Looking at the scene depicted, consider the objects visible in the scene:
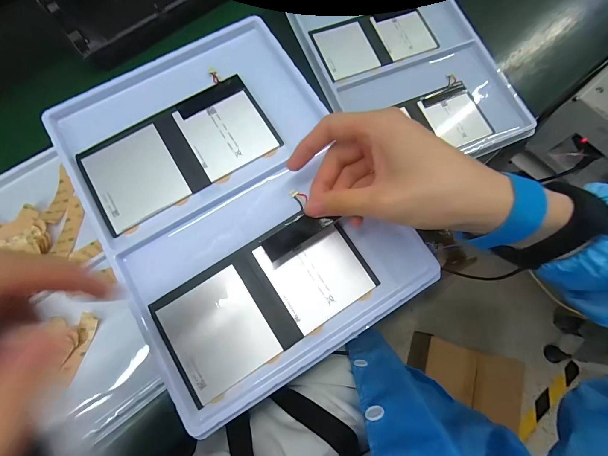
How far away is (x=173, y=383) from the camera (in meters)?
0.225

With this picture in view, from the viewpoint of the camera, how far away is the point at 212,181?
0.270 metres

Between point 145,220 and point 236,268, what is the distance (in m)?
0.095

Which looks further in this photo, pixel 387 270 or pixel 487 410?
pixel 487 410

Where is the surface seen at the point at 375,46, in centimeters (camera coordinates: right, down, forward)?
(10.6, -27.1, 43.5)

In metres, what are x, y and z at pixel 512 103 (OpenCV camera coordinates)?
(0.293, -0.176, 0.415)

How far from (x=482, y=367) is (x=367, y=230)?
2.710ft

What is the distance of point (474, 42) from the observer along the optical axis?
17.28 inches

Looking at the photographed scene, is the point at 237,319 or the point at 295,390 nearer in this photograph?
the point at 237,319

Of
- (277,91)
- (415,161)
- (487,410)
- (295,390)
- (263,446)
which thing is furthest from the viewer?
(487,410)

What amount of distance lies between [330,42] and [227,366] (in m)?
0.444

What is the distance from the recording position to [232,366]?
0.232m

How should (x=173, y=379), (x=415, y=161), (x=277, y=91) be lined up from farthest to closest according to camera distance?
(x=277, y=91)
(x=173, y=379)
(x=415, y=161)

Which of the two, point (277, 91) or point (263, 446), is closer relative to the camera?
point (277, 91)

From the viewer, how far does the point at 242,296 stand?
0.803 feet

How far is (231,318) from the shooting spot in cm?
24.0

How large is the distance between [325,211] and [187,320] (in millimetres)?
145

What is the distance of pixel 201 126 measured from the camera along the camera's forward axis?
0.922 feet

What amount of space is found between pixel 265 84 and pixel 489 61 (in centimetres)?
35.5

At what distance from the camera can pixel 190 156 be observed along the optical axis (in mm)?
273

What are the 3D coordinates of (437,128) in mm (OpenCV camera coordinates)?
(183, -137, 404)

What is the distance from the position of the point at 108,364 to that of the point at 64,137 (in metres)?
0.257

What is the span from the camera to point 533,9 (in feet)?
2.380
